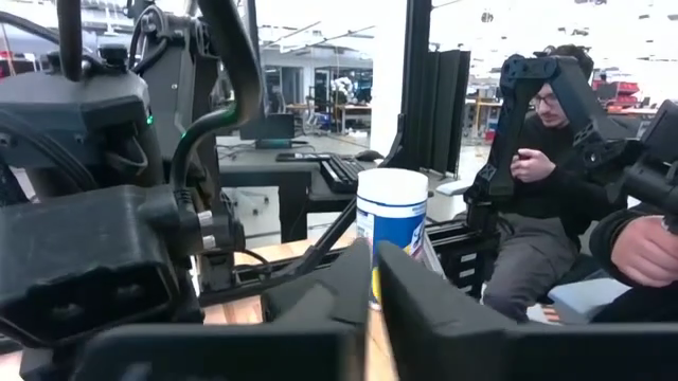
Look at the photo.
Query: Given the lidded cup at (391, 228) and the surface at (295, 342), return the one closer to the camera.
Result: surface at (295, 342)
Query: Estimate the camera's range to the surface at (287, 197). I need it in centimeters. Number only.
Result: 110.4
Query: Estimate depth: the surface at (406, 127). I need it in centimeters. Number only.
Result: 64.6
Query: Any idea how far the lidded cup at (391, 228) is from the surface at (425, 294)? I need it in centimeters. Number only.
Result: 50.6
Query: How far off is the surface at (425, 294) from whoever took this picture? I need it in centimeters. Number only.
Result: 7.0
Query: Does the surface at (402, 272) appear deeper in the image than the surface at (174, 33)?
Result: Nope
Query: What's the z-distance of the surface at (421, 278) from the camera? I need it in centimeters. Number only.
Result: 7.7
